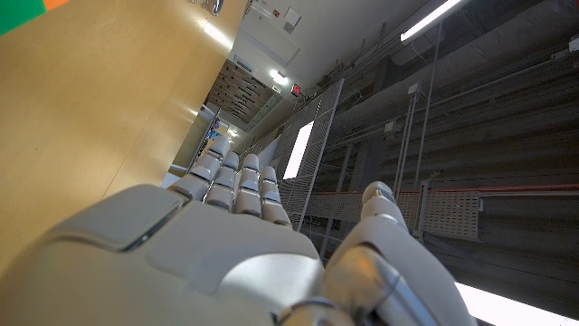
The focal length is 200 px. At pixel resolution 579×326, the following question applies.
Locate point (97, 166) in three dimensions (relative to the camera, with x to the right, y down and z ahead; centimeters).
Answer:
(-35.5, -0.3, 37.7)

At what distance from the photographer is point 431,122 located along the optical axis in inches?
129.55

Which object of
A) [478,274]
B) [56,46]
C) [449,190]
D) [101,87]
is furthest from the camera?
[478,274]

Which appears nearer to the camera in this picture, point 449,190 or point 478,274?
point 449,190

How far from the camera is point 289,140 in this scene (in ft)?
15.802

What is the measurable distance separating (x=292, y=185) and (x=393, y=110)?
6.540 feet

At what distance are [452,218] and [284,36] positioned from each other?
15.306 feet

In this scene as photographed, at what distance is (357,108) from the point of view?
3539mm

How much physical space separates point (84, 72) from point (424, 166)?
12.196 feet

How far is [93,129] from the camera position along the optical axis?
316 millimetres

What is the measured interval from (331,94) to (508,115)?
2416mm

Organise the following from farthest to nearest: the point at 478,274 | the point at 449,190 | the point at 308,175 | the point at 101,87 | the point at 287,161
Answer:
the point at 287,161
the point at 308,175
the point at 478,274
the point at 449,190
the point at 101,87

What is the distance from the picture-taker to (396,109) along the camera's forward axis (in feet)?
10.170

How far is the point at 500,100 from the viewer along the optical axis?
8.456ft

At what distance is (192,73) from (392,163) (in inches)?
141.71

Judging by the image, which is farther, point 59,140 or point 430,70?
point 430,70

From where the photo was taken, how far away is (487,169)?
2430mm

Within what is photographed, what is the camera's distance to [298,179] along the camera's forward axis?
11.649 ft

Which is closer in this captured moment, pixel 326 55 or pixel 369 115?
pixel 369 115

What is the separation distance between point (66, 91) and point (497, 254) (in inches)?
121.97

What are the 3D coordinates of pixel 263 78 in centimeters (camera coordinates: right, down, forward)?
(-65.8, -239.2, 581.8)

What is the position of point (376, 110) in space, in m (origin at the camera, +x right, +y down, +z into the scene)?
(1.473, -0.867, 3.270)

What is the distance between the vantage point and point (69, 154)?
0.287m
